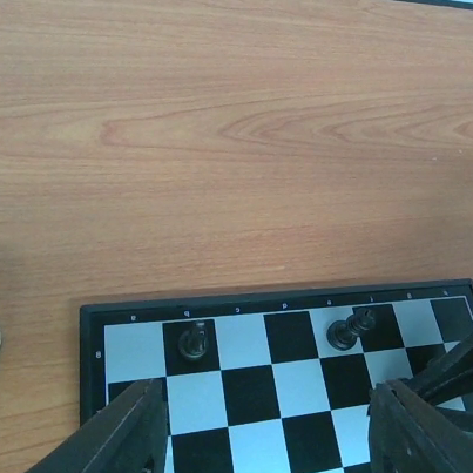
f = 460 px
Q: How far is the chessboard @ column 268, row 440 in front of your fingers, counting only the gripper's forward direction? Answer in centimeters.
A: 11.6 centimeters.
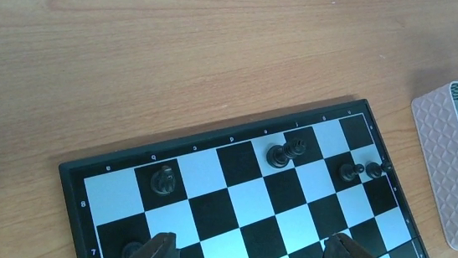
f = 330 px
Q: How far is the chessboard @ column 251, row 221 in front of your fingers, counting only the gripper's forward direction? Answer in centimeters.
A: 12.9 centimeters.
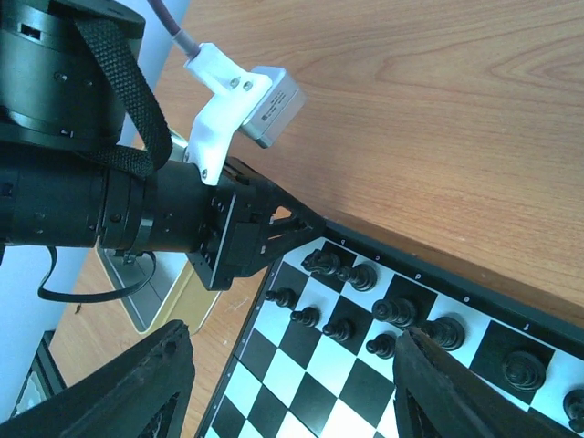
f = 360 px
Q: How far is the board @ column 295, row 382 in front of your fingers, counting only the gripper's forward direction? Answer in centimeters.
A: 11.0 centimeters.
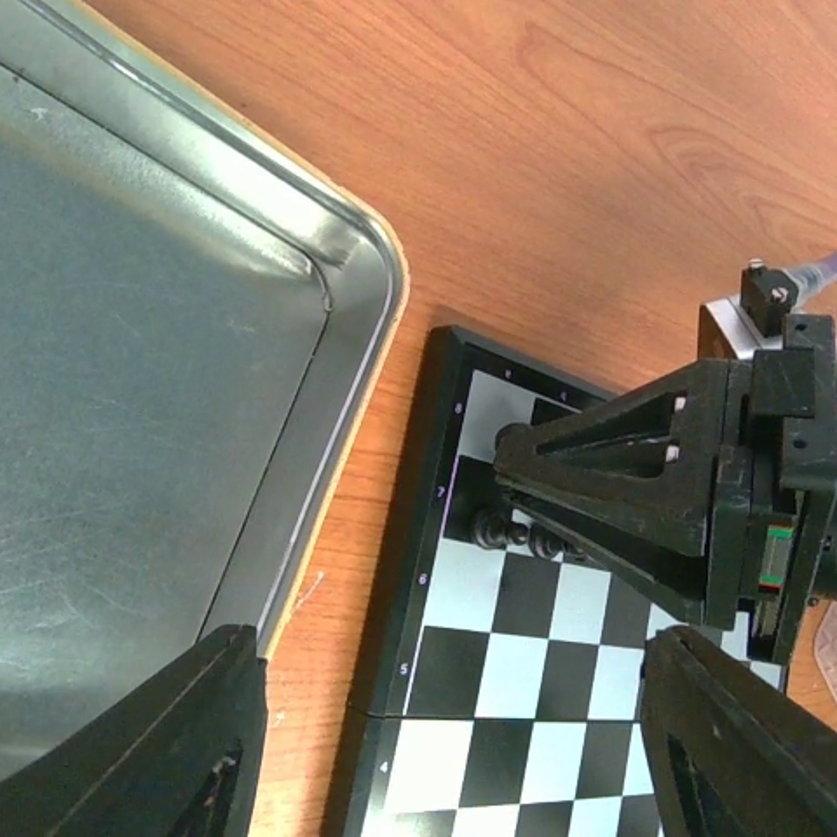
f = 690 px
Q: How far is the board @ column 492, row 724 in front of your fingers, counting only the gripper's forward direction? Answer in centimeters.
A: 11.7 centimeters.
